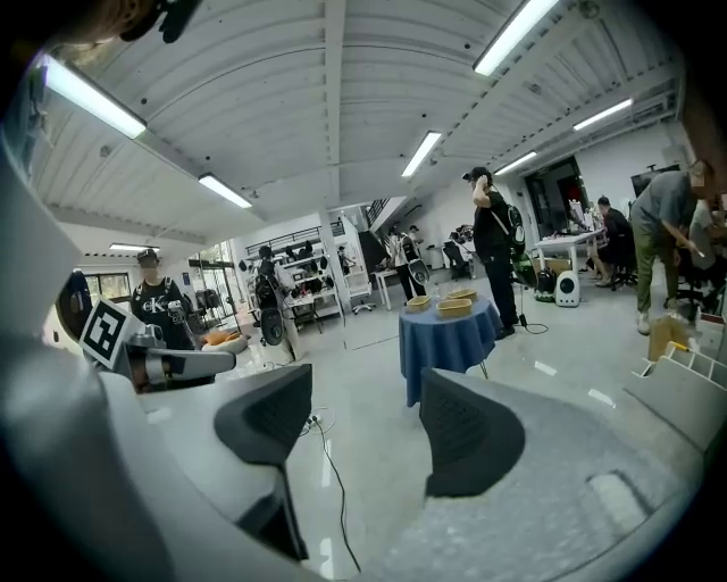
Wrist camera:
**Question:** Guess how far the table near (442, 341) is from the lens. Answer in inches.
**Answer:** Roughly 28.5 inches

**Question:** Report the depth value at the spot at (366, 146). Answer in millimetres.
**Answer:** Roughly 2375 millimetres

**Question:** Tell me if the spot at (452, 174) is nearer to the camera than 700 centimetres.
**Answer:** Yes

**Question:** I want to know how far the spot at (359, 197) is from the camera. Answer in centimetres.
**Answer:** Roughly 414.8 centimetres

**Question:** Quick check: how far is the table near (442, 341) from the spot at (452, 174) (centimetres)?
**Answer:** Roughly 500.1 centimetres

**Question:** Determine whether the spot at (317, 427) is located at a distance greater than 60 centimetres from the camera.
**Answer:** Yes

